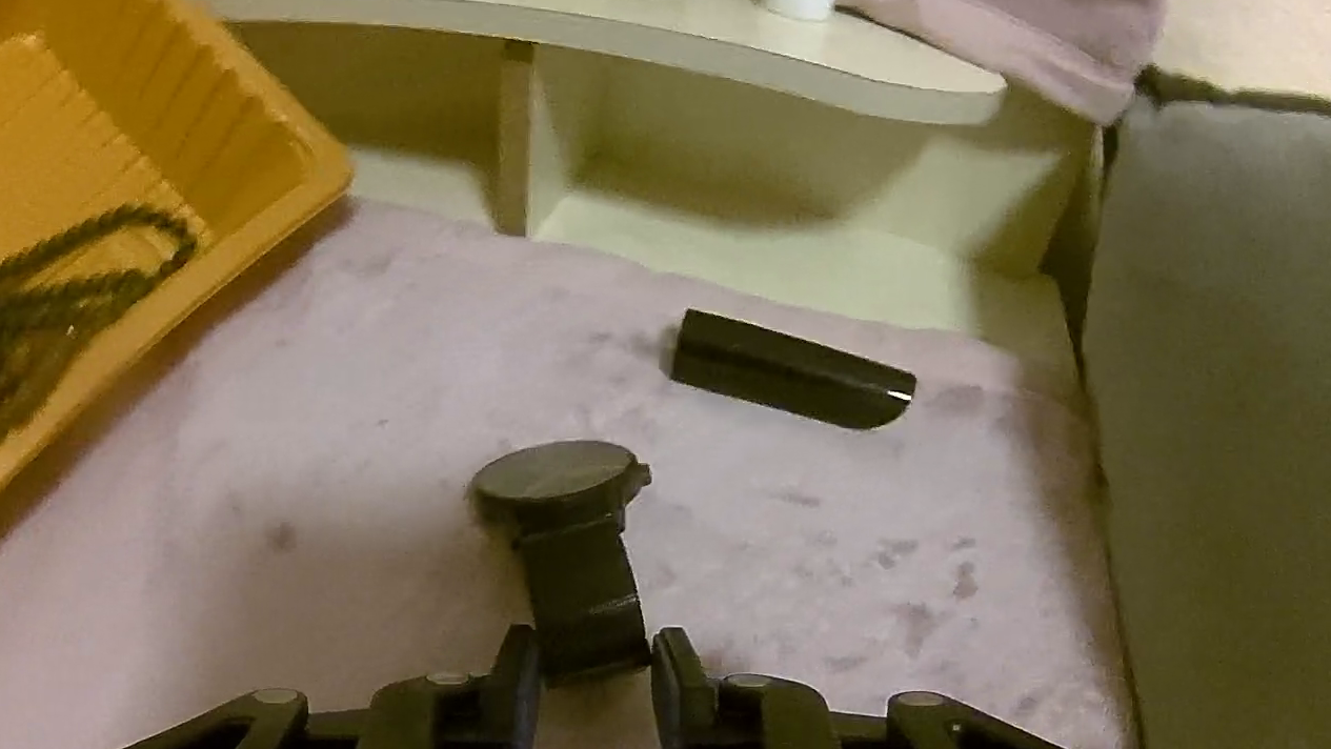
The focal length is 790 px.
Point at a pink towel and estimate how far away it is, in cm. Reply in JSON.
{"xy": [348, 404], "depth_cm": 23.7}
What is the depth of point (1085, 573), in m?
0.210
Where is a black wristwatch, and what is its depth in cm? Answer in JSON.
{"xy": [564, 488], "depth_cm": 18.4}
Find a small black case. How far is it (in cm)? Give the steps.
Pixel: (790, 367)
Edges: (670, 342), (908, 405)
Apparent size = √((908 - 670)² + (405 - 342)²) = 246 px
Real size ≈ 7.9 cm
Depth = focal length × real size / apparent size = 790 × 7.9 / 246 = 25.4 cm
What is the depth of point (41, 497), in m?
0.200
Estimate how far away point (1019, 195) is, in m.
0.310
